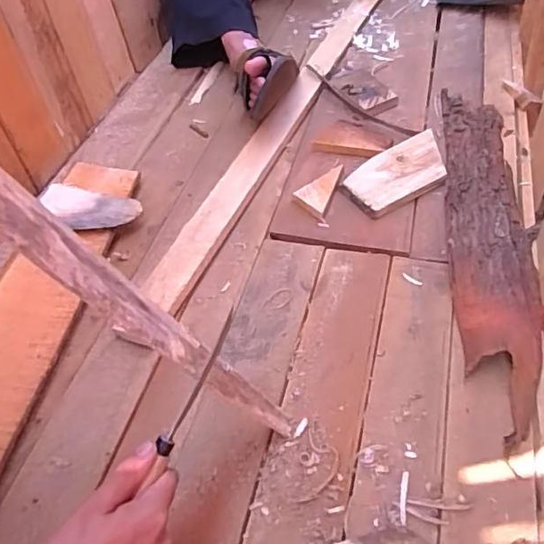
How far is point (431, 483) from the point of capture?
55.5 centimetres

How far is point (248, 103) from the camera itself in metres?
0.850

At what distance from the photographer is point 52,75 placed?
0.839 meters

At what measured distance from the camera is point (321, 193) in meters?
0.785

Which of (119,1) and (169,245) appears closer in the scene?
(169,245)

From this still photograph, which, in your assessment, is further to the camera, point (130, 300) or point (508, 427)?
point (508, 427)

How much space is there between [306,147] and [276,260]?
231 mm

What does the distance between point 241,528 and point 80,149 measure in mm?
643

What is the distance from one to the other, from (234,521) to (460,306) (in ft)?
1.068

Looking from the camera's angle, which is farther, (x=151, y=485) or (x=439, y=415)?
(x=439, y=415)

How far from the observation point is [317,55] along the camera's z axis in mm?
1031

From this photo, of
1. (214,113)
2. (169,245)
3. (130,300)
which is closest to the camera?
(130,300)

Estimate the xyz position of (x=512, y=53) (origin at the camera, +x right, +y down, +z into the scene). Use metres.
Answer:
(0.477, -0.432, 1.006)

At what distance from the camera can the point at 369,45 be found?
104.9 centimetres

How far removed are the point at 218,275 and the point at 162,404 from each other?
17.8cm

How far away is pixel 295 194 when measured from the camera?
30.86 inches

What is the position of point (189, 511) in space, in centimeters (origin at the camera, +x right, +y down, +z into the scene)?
(-7.6, 22.5, 57.9)

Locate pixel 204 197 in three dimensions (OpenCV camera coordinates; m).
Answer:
(-0.098, -0.113, 0.819)

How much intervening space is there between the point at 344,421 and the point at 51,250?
1.193 feet

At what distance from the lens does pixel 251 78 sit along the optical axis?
80.5 centimetres

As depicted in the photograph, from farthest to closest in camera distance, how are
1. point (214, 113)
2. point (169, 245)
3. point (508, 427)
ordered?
point (214, 113)
point (169, 245)
point (508, 427)

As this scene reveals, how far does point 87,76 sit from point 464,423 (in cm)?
78.0

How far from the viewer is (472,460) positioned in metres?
0.565
